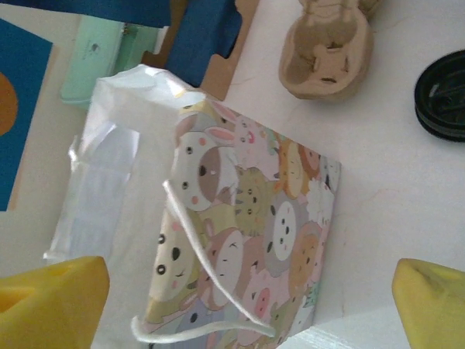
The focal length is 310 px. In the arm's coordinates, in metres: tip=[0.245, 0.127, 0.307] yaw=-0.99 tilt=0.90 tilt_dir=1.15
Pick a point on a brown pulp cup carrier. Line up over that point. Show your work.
Brown pulp cup carrier: pixel (329, 43)
Spot straight below the gripper: (402, 252)
Gap right in the picture ~ -0.051 m
Gap up in the picture ~ 0.258 m
Picture right, in the arm's axes = (cos(yaw), sin(yaw)) = (cos(-0.99), sin(-0.99)) = (0.549, -0.836)
Picture up, in the arm's axes = (-sin(yaw), cos(yaw)) = (0.836, 0.549)
Move = gap right * picture right + gap up * picture up = -0.051 * (0.549, -0.836) + 0.258 * (0.836, 0.549) = (0.188, 0.184) m
Target = tip + move = (0.245, 0.127) + (0.188, 0.184) = (0.433, 0.311) m
Length of the move = sqrt(0.188**2 + 0.184**2) = 0.263 m
Already lined up (within 0.02 m)? 0.263 >= 0.02, so no
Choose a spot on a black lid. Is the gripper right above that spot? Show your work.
Black lid: pixel (455, 89)
Spot straight below the gripper: (402, 252)
Gap right in the picture ~ 0.071 m
Gap up in the picture ~ 0.161 m
Picture right, in the arm's axes = (cos(yaw), sin(yaw)) = (cos(-0.99), sin(-0.99)) = (0.549, -0.836)
Picture up, in the arm's axes = (-sin(yaw), cos(yaw)) = (0.836, 0.549)
Move = gap right * picture right + gap up * picture up = 0.071 * (0.549, -0.836) + 0.161 * (0.836, 0.549) = (0.174, 0.029) m
Target = tip + move = (0.245, 0.127) + (0.174, 0.029) = (0.419, 0.156) m
Length of the move = sqrt(0.174**2 + 0.029**2) = 0.176 m
Lined up (within 0.02 m)? 0.176 >= 0.02, so no
